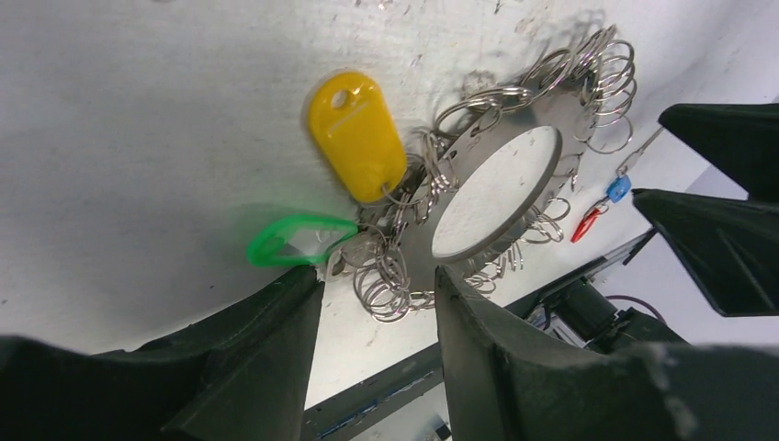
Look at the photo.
Prompt: If the photo were rotated 180 degrees, which side of the yellow tag at <350, 119> would the blue tag at <620, 186> be on, right or left?
(A) right (B) left
Response: B

Prompt: If you're looking at the blue tag at <620, 186> in the image and want to look at the yellow tag at <350, 119> next, which way do you shift your gaze, left or right?
(A) left (B) right
Response: A

